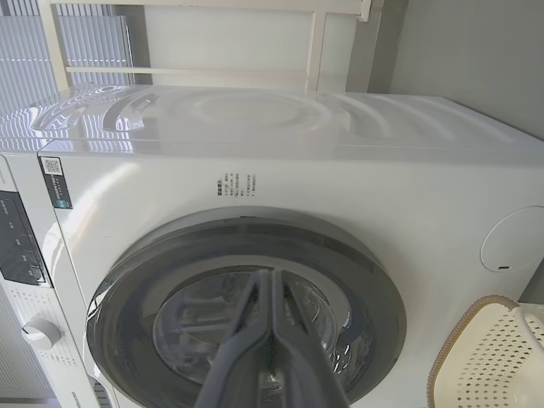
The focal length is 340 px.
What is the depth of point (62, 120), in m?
0.434
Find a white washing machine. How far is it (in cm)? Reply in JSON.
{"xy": [146, 190], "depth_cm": 36.4}
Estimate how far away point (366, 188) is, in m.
0.366
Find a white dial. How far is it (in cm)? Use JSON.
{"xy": [39, 331], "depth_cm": 45.8}
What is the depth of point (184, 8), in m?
0.938
